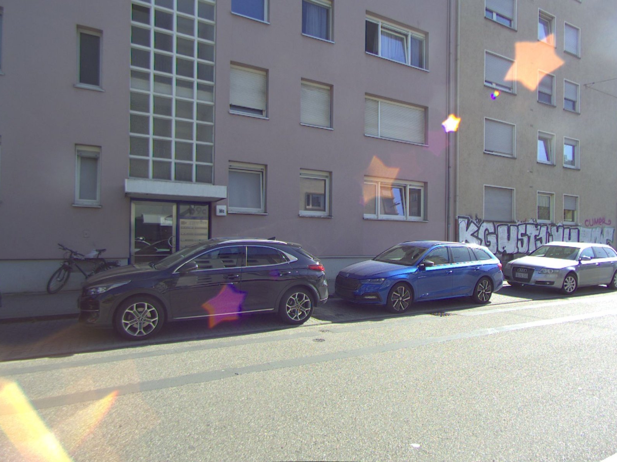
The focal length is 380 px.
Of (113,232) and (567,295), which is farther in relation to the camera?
(567,295)

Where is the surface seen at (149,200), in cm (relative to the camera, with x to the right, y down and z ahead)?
(-417, -78, 1013)

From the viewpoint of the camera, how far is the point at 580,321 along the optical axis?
6980 millimetres

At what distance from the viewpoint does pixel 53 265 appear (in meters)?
9.05

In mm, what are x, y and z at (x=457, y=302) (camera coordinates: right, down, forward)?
(3549, 1643, 8941)

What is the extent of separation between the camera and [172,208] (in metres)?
10.4

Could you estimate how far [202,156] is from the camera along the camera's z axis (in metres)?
11.5

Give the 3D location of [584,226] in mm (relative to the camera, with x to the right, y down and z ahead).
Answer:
(14464, -215, 19454)

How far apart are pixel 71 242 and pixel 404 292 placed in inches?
309

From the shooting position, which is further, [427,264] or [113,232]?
[113,232]

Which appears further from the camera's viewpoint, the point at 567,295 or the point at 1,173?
the point at 567,295

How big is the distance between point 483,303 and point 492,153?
9438 millimetres

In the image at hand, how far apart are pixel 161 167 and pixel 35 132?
279cm

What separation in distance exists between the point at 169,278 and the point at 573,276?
446 inches

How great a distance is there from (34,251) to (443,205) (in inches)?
510

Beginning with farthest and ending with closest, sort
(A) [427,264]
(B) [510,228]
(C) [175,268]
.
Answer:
(B) [510,228] → (A) [427,264] → (C) [175,268]

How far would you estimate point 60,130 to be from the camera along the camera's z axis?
29.8ft

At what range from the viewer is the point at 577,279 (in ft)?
37.2

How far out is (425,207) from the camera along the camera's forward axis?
14285mm

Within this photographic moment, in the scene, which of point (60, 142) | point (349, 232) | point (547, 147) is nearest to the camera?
point (60, 142)

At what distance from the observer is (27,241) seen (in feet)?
28.9

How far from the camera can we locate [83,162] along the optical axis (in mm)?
9606

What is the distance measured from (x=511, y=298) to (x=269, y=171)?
24.6 feet
